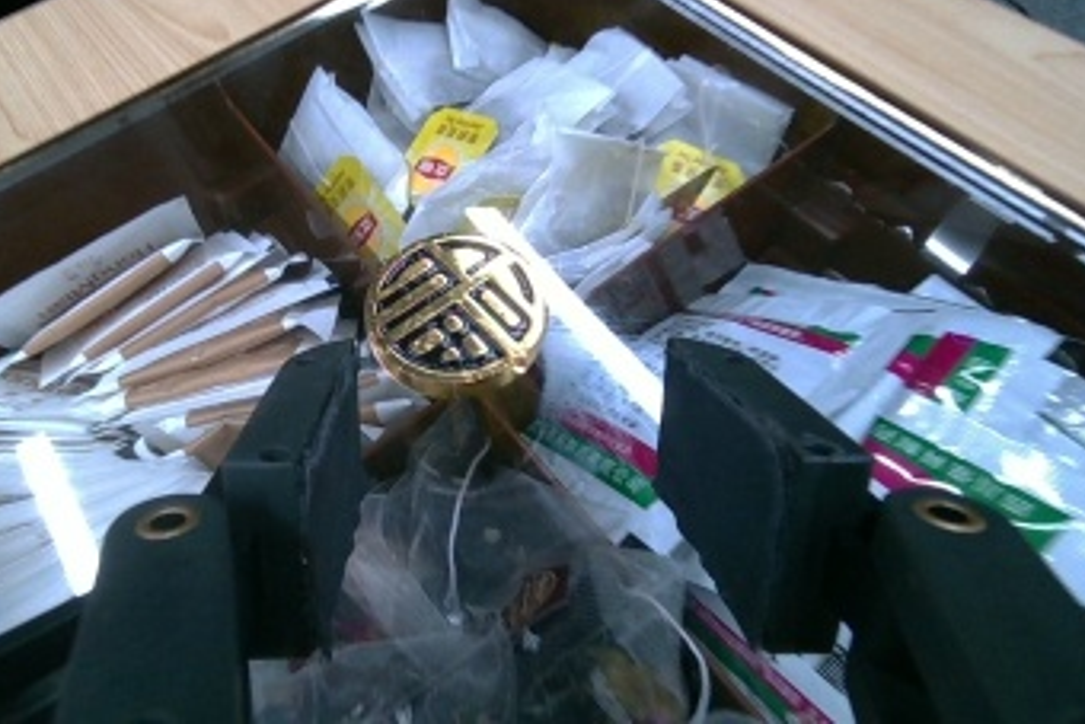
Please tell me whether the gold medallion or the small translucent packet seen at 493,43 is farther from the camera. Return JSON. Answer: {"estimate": "small translucent packet"}
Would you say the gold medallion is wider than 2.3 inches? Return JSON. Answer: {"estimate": false}
